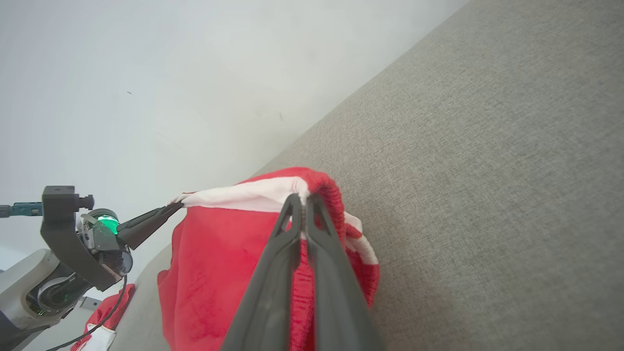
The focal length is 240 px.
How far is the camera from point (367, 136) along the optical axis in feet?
0.745

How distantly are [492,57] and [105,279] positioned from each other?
0.450 meters

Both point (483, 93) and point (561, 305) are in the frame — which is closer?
point (561, 305)

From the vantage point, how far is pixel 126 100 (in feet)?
1.618

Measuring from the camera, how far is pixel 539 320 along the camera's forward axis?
0.286 feet

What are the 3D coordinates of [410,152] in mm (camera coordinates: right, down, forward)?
(74, -31, 177)

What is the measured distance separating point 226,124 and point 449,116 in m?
0.471

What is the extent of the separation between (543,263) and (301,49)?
464 mm

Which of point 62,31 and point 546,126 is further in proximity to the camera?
point 62,31

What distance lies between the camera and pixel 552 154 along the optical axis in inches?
4.50

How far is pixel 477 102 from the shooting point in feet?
0.535

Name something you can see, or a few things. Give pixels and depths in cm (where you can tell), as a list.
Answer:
- garment (219, 263)
- pale wall (170, 72): 45.8 cm
- grey cushion (488, 170): 13.1 cm

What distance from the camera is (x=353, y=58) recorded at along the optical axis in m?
0.441

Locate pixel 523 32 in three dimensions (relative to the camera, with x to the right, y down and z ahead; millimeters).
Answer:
(164, -125, 173)

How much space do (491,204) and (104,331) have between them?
0.655m

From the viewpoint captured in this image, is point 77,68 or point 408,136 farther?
point 77,68

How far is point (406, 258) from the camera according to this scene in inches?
5.31

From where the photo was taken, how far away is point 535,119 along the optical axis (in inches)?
5.10
